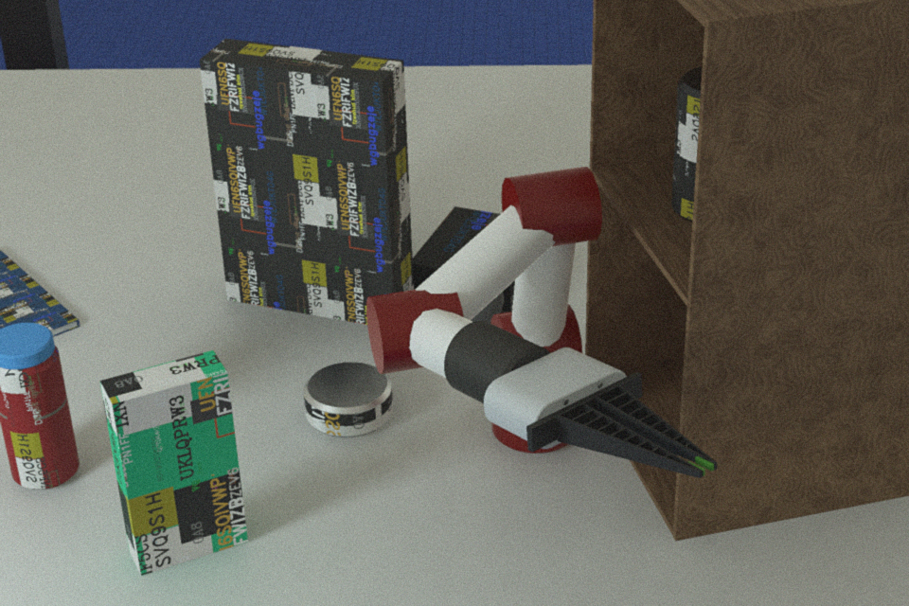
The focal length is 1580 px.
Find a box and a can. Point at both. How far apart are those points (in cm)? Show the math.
Box: pixel (175, 460), depth ~ 130.7 cm
Can: pixel (347, 400), depth ~ 150.1 cm
Gap across the image ~ 13.5 cm
Depth gap = 150.1 - 130.7 = 19.4 cm
Straight-line distance = sqrt(gap across the image**2 + depth gap**2) = sqrt(13.5**2 + 19.4**2) = 23.6 cm
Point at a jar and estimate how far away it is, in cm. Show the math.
Position in the image: (35, 408)
Edge pixels: (17, 324), (48, 488)
Size in pixels = sqrt((48 - 17)**2 + (488 - 324)**2) = 167 px
Physical size ~ 15.5 cm
Distance = focal length * physical size / size in pixels = 1580 * 15.5 / 167 = 146.6 cm
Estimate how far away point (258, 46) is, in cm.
160.0
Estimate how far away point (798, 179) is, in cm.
120.8
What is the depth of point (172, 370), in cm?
129.0
